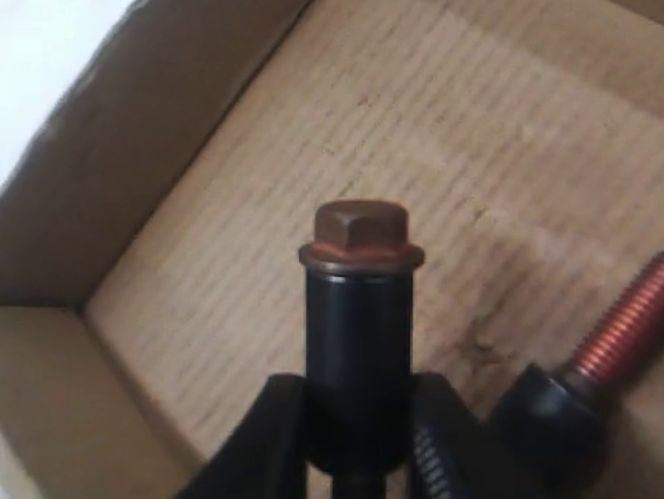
[request] Is distance camera to point 635,395 smaller than 300 mm?
[reply] Yes.
[request] Is distance camera to point 228,328 smaller than 200 mm?
[reply] Yes.
[request] Is distance camera to point 451,30 smaller than 100 mm?
[reply] No.
